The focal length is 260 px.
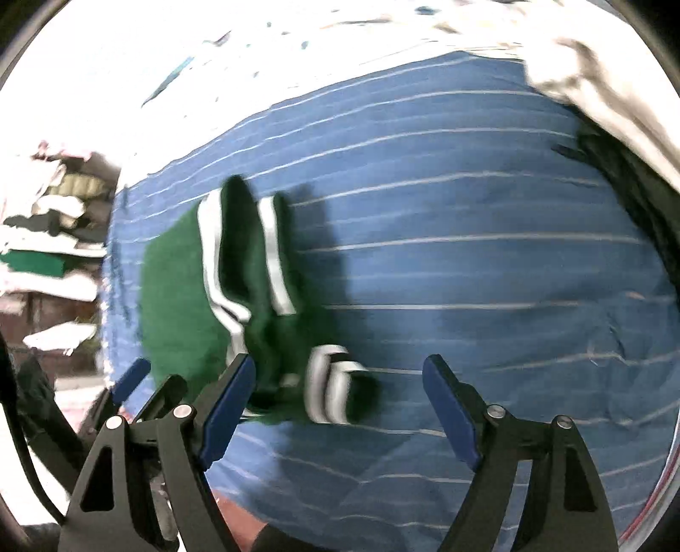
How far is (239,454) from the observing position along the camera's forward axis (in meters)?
0.351

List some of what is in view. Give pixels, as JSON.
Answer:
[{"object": "striped cuff", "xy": [332, 391]}, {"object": "pale garment", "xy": [604, 81]}]

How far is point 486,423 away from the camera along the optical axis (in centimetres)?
6.6

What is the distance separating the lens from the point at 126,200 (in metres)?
0.645

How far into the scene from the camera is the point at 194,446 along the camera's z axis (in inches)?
2.10

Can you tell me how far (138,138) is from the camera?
0.704m

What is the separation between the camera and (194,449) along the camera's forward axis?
0.052 meters

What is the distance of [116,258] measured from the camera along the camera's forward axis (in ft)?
2.067

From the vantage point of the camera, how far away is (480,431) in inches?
2.44
